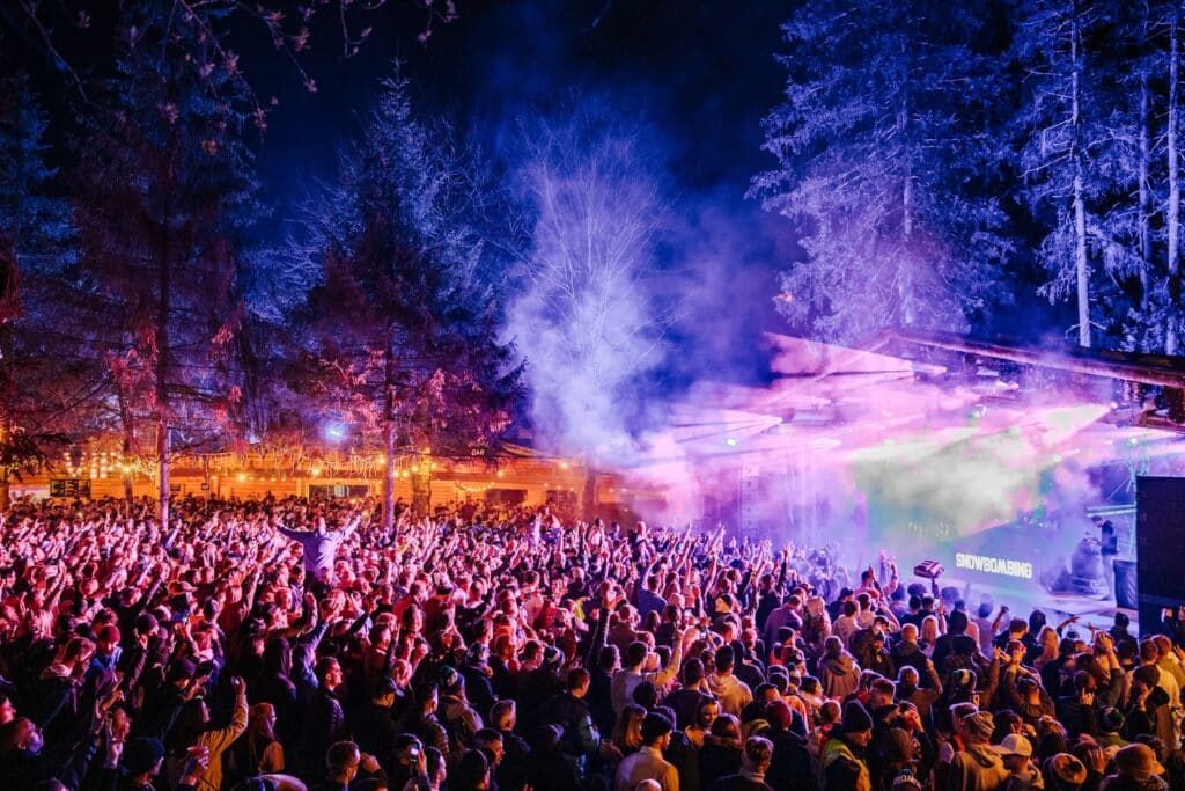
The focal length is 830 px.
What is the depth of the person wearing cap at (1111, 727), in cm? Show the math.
Edge pixels: (1105, 707), (1113, 754)
True span ≈ 35.8 cm
Span in the image = √((1113 - 1105)² + (754 - 707)²) = 48 px
Depth = focal length × true span / span in the image = 830 × 35.8 / 48 = 619.0 cm
